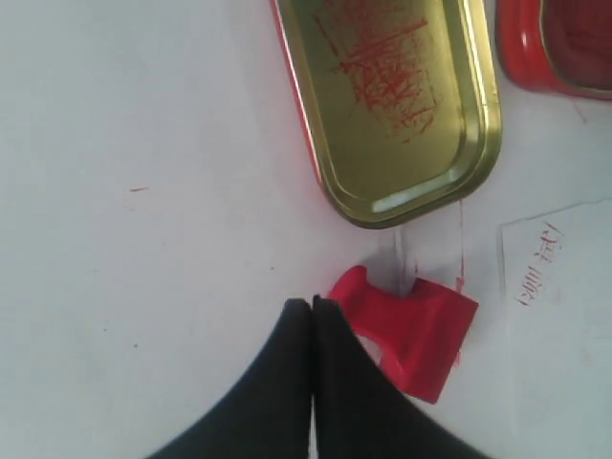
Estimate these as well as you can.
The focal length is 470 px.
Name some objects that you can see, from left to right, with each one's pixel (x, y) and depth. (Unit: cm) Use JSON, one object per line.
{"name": "gold metal tin", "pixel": [398, 100], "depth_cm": 18.2}
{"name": "red plastic object", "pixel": [420, 336], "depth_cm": 17.4}
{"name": "white paper", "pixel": [557, 285], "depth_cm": 23.3}
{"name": "red container", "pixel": [564, 47], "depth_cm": 20.3}

